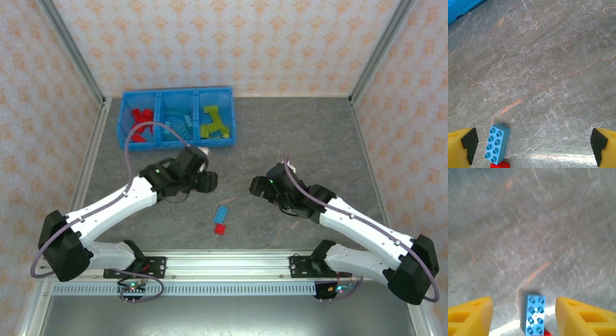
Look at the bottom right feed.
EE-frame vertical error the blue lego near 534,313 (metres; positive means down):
0.117
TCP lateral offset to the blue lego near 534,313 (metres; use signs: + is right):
0.018
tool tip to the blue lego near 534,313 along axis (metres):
0.090
